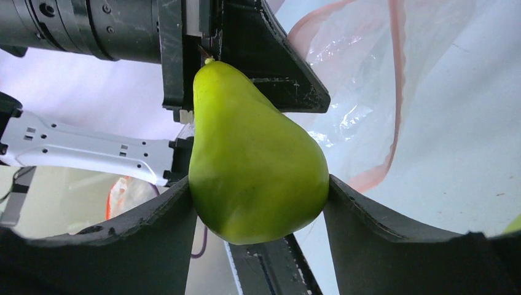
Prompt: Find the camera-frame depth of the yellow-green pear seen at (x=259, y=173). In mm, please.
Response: 102 millimeters

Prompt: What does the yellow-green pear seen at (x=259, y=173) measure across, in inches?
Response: 2.6 inches

